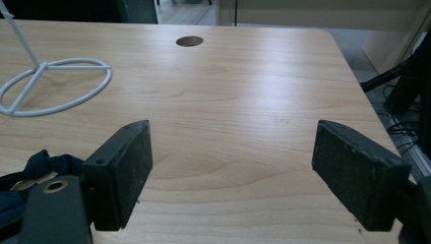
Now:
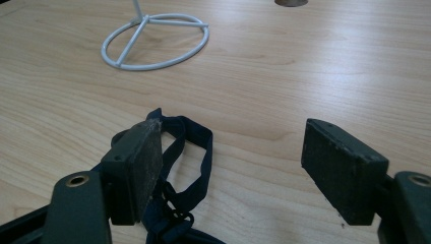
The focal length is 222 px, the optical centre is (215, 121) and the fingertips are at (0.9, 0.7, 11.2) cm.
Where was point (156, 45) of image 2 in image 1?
[58, 89]
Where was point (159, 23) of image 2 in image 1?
[59, 69]
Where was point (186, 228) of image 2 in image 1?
out of view
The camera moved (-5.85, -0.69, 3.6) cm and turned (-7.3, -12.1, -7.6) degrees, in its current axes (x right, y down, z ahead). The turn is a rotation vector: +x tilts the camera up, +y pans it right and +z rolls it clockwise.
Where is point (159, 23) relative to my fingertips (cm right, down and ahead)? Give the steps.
In image 1: (59, 69)
Lens distortion: small
Corrected for the turn = (59, 69) rotated by (7.3, 12.1, 7.6) degrees = (125, 30)
Shift in x = 125 - 159 = -34 px
Pixels from centre = 125 - 215 = -90 px
Depth = (focal length × move right - pixels from centre × move ahead) / shift = (222 × (-5.85) - (-90) × 3.6) / (-34) = (-1298.7 - (-324)) / (-34) = -974.7 / (-34) = 28.7 cm
Right of the camera = (x - centre x) × depth / focal length = (159 - 215) × 28.7 / 222 = -7.2 cm
Down from the camera = (y - centre y) × depth / focal length = (23 - 121) × 28.7 / 222 = -12.7 cm
From the fingertips = (right, down, depth) - fingertips = (-7.2, -12.7, 28.7) - (0.9, 0.7, 11.2) = (-8.1, -13.4, 17.5) cm
Between the fingers? no
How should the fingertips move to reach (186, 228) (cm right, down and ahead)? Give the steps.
In image 1: out of view, so can't triangulate
Depth by eye ≈ 10.5 cm
Right of the camera = (x - centre x) × depth / focal length = (186 - 215) × 10.5 / 222 = -1.4 cm
Down from the camera = (y - centre y) × depth / focal length = (228 - 121) × 10.5 / 222 = 5.1 cm
From the fingertips = (right, down, depth) - fingertips = (-1.4, 5.1, 10.5) - (0.9, 0.7, 11.2) = (-2.3, 4.4, -0.7) cm
Between the fingers? no
